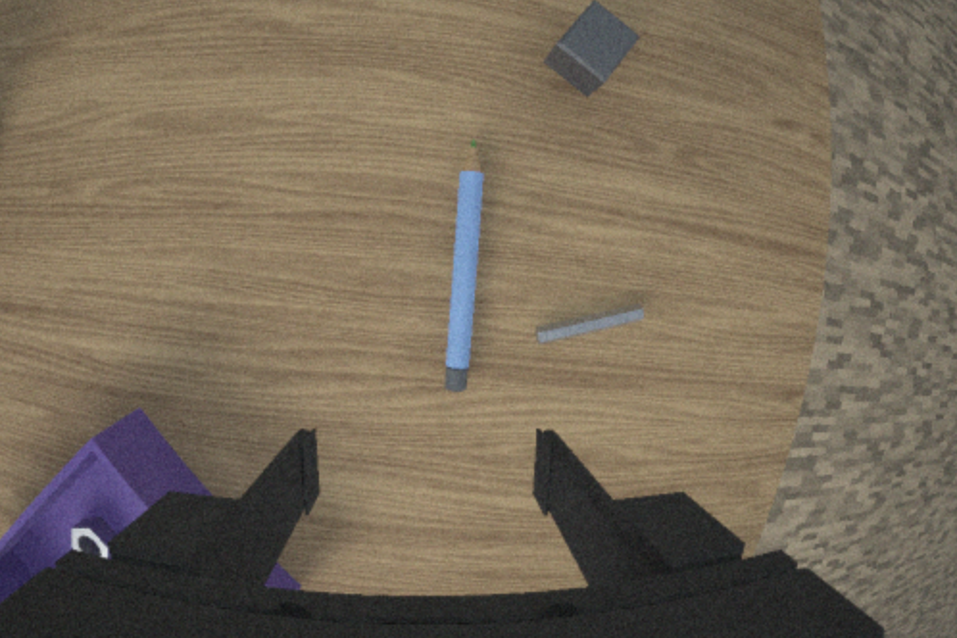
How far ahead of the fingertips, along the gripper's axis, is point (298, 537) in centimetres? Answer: 7.8
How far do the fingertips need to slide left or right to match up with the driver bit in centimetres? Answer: 7.0 to the right
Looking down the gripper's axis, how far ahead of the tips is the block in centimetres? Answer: 4.0
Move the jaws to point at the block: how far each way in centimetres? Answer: 6.7 to the right, 15.0 up
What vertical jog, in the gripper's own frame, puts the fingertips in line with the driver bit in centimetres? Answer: 3.6 up
